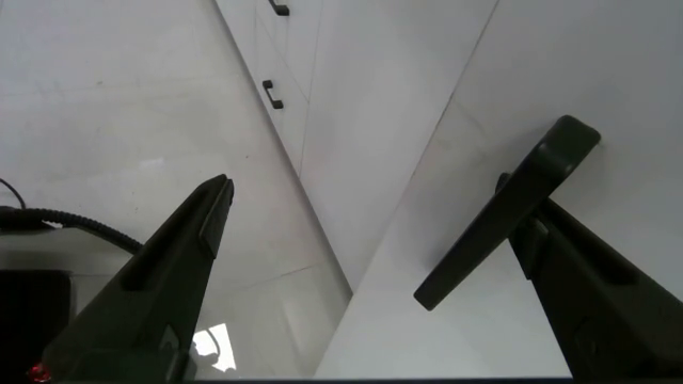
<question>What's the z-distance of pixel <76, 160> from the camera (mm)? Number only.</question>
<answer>833</answer>
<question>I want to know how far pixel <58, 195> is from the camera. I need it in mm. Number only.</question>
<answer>798</answer>
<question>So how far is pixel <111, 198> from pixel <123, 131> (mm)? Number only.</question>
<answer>189</answer>
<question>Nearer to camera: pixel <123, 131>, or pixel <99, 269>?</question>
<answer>pixel <99, 269></answer>
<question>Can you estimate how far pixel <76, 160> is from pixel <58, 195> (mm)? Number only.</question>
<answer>93</answer>
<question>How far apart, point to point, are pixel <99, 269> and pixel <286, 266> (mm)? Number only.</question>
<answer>393</answer>
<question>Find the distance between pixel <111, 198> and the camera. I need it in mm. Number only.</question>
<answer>815</answer>
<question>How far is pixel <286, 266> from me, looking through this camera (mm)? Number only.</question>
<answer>810</answer>
